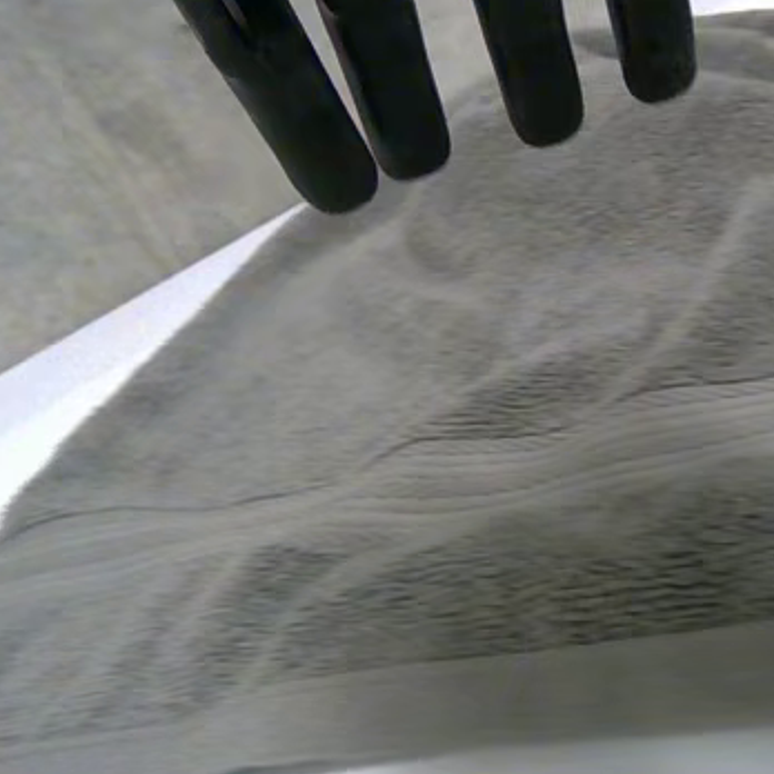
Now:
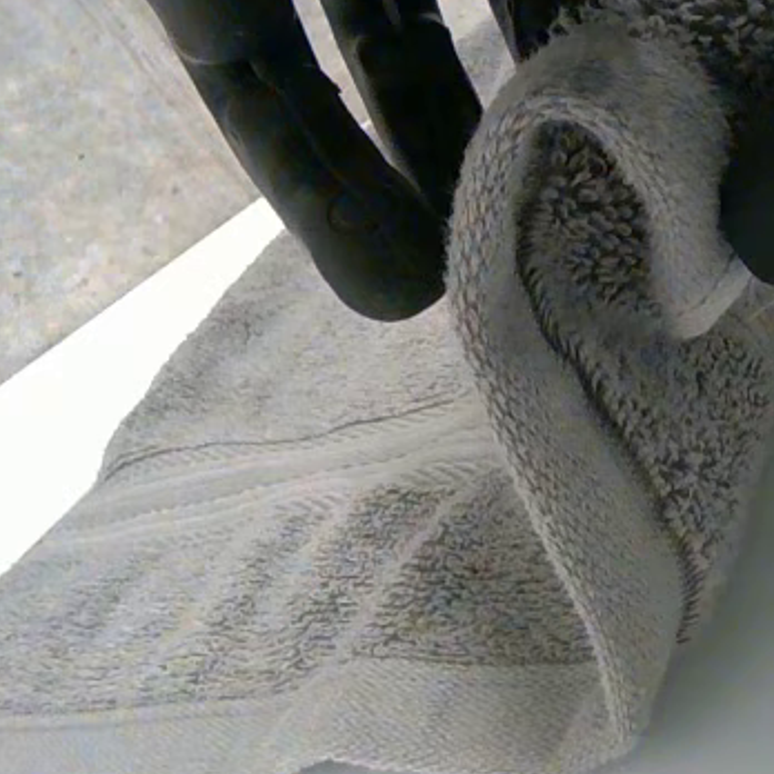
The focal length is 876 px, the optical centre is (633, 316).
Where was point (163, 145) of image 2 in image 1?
[82, 218]
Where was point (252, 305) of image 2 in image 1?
[162, 385]
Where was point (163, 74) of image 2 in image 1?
[92, 152]
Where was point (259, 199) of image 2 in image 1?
[172, 276]
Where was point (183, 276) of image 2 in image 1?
[88, 347]
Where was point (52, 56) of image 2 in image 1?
out of view
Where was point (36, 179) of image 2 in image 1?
out of view
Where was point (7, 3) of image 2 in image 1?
out of view
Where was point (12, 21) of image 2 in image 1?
out of view
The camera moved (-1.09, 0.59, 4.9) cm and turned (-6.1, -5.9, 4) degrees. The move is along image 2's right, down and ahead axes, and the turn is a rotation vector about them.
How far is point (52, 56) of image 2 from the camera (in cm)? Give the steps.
Same point in image 1: out of view, so can't triangulate
Depth: about 55.5 cm
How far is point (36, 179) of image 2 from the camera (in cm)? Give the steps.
Same point in image 1: out of view, so can't triangulate
Depth: about 56.2 cm
